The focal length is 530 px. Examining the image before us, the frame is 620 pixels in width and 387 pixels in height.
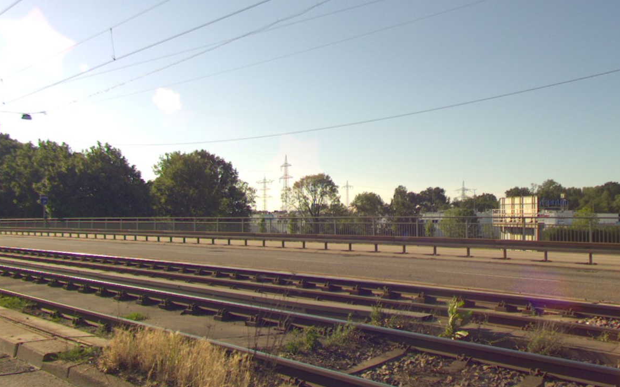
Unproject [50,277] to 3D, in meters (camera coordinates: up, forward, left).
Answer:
(-1.72, 11.38, 5.36)

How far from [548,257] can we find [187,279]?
11474 mm

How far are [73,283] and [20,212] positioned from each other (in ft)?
192

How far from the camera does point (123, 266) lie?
15.1 metres

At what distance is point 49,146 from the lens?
64933 millimetres

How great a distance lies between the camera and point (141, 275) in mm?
11869

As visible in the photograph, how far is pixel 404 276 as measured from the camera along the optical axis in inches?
473

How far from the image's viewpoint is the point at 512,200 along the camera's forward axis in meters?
41.2

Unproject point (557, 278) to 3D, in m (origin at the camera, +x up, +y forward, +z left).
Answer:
(-1.95, 11.95, -5.84)

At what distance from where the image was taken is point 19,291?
10.4 metres

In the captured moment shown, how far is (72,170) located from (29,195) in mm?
9157

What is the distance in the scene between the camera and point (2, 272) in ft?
42.6

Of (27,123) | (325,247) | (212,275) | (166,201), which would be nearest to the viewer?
(212,275)

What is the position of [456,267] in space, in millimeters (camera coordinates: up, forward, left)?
(-2081, 14932, -4239)

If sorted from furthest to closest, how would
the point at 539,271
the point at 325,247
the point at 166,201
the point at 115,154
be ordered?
the point at 166,201
the point at 115,154
the point at 325,247
the point at 539,271

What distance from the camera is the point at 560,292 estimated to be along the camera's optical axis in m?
9.46

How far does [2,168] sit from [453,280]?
63845 millimetres

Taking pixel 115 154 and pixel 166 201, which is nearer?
pixel 115 154

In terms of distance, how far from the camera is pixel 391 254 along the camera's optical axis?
19851 millimetres

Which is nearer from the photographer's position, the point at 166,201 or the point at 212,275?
the point at 212,275

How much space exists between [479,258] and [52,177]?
48.2 m

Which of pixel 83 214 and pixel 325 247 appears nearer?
pixel 325 247

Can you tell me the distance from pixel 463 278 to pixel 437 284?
1.43 m
